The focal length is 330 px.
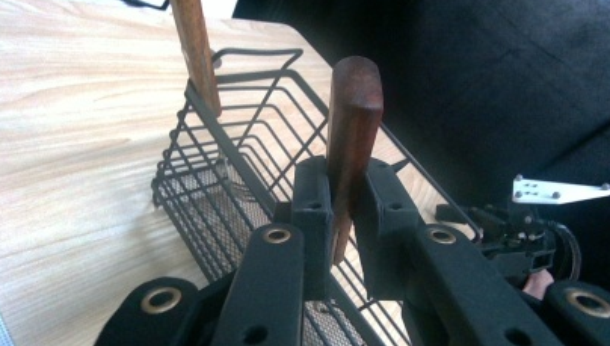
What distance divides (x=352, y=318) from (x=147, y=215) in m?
0.181

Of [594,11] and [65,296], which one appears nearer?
[65,296]

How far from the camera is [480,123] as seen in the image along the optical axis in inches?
45.05

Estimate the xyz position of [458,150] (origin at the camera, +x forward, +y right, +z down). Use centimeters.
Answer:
(120.4, 56.9, -8.4)

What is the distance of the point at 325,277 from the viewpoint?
0.266 ft

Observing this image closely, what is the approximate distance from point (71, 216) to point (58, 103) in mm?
106

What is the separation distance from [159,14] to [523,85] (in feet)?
3.610

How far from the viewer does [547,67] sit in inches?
39.50

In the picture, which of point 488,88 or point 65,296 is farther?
point 488,88

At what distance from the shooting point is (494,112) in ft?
3.650

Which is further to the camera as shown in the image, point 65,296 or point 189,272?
point 189,272

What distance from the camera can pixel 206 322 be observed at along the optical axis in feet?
0.198

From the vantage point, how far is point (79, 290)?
195mm

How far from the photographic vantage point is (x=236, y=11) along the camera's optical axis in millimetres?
1415

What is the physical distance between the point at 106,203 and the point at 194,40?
15.2 centimetres

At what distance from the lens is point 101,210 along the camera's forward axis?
0.752 ft

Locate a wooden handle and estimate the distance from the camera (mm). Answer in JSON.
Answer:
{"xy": [354, 112], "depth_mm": 76}

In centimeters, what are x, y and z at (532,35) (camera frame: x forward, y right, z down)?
(101.9, 71.9, -43.5)
